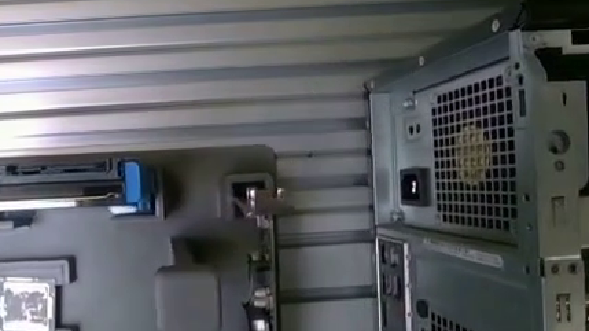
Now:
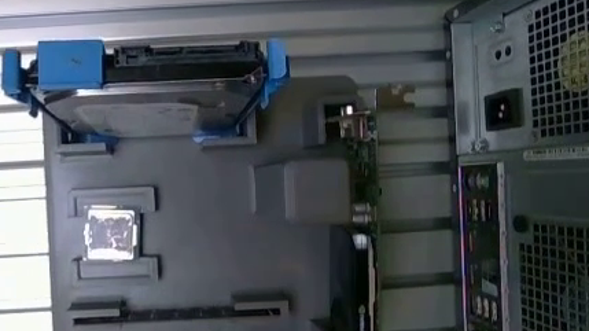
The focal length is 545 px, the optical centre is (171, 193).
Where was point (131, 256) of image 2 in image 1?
[46, 328]
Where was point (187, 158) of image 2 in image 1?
[102, 230]
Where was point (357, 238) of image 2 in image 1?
[257, 323]
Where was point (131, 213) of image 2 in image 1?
[46, 286]
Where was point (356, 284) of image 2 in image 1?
out of view
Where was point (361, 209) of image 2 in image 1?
[261, 294]
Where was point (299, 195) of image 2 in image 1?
[168, 307]
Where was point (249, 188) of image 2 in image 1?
[165, 259]
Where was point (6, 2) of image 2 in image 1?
out of view
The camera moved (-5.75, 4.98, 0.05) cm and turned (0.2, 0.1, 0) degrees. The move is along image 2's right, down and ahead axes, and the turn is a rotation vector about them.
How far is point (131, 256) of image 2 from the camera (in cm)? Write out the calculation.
In image 1: (46, 328)
Lens distortion: small
Corrected for the turn = (46, 328) rotated by (-0.2, -0.1, 0) degrees = (45, 330)
Parallax in x = 45 - 131 = -86 px
Pixels from centre = 45 - 171 = -126 px
Depth = (focal length * move right - pixels from centre * move ahead) / parallax = (545 * (-5.75) - (-126) * 0.05) / (-86) = (-3133.75 - (-6.3)) / (-86) = -3127.45 / (-86) = 36.4 cm
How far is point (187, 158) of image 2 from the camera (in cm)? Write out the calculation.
In image 1: (102, 230)
Lens distortion: small
Corrected for the turn = (102, 230) rotated by (-0.2, -0.1, 0) degrees = (101, 232)
Parallax in x = 101 - 187 = -86 px
Pixels from centre = 101 - 171 = -70 px
Depth = (focal length * move right - pixels from centre * move ahead) / parallax = (545 * (-5.75) - (-70) * 0.05) / (-86) = (-3133.75 - (-3.5)) / (-86) = -3130.25 / (-86) = 36.4 cm
